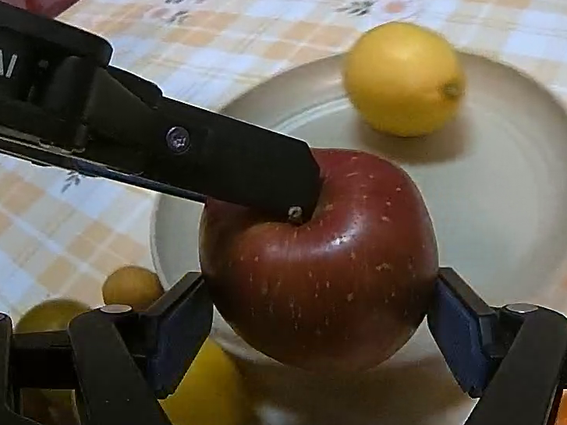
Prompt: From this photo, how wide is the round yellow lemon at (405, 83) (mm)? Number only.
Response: 55

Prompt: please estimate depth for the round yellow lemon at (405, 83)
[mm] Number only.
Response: 263

